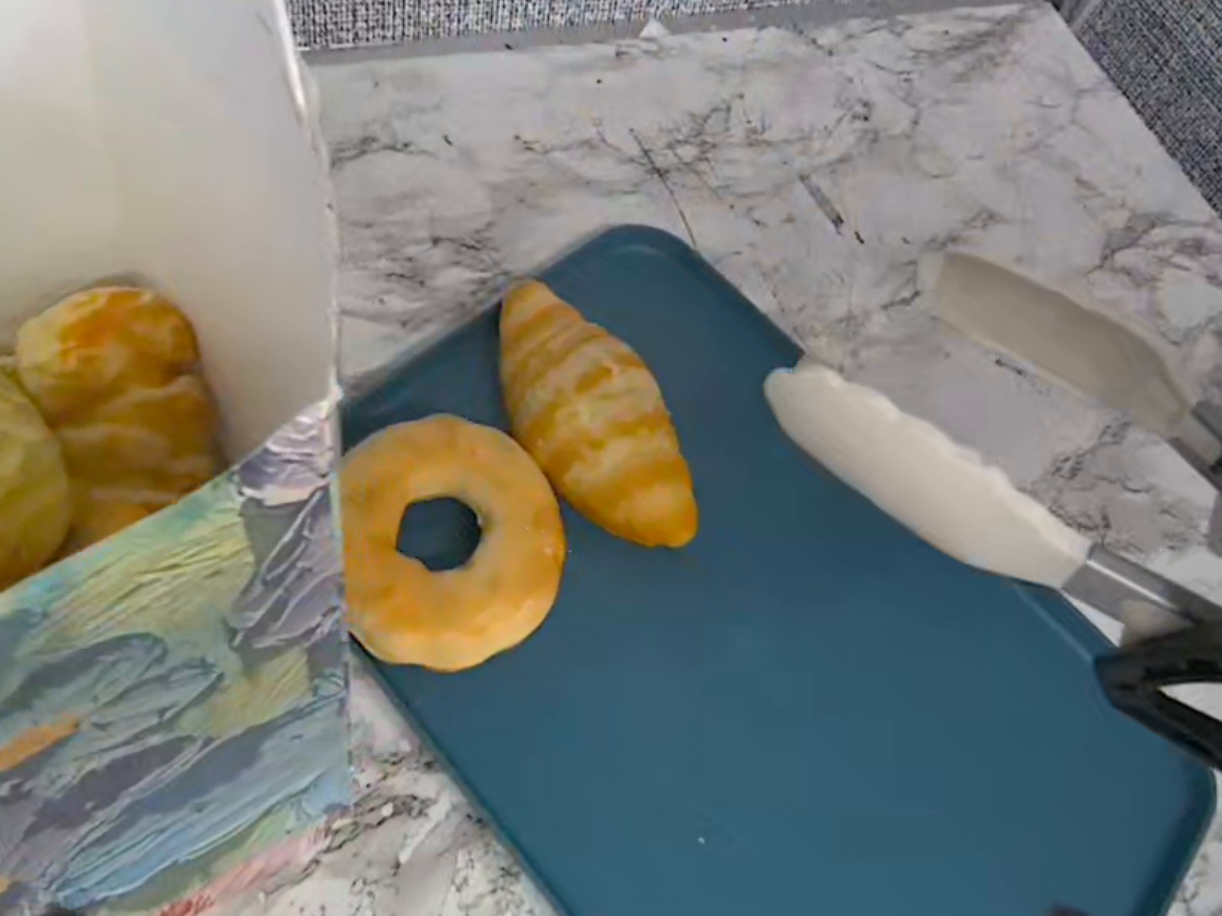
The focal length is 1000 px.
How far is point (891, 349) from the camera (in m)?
0.555
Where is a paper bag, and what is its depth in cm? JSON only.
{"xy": [11, 749], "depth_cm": 17.4}
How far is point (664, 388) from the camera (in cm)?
50.4
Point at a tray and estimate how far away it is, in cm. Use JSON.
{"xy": [784, 718], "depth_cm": 42.6}
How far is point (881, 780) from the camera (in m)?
0.421
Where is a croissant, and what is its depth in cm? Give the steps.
Pixel: (594, 413)
Opposite edges: (504, 301), (687, 542)
Size in the image = sqrt((687 - 504)**2 + (542 - 301)**2) = 303 px
Real size ~ 13.6 cm
Depth = focal length * real size / size in the image = 1000 * 13.6 / 303 = 44.9 cm
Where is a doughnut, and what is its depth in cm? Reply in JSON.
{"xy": [451, 540], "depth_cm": 43.4}
